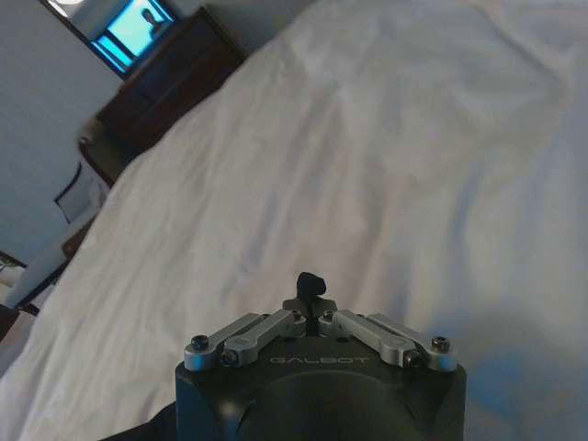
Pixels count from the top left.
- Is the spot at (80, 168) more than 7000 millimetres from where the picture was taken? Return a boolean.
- false
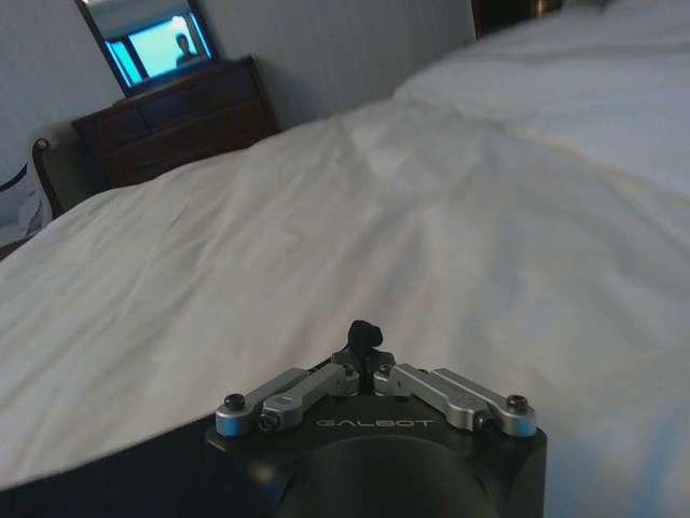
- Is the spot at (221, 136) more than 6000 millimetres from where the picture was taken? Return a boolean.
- false
